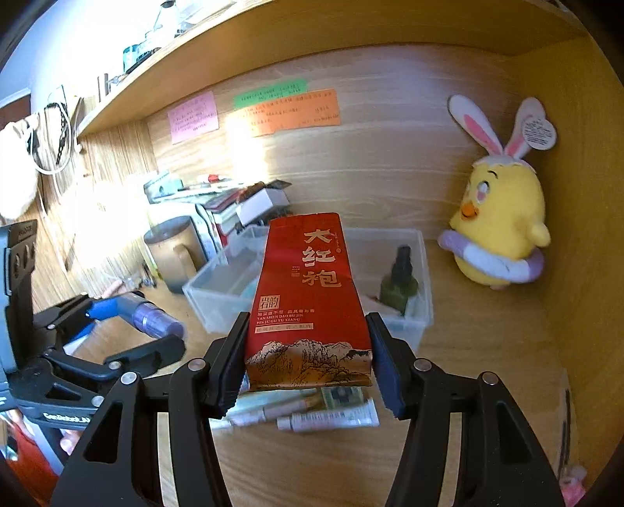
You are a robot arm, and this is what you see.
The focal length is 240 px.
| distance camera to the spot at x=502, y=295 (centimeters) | 25.4 |
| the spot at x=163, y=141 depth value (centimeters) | 45.7 |
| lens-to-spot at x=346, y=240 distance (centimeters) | 32.6 |
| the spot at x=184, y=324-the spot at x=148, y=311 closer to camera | spot at x=148, y=311 |
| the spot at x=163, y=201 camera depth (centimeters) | 40.0 |
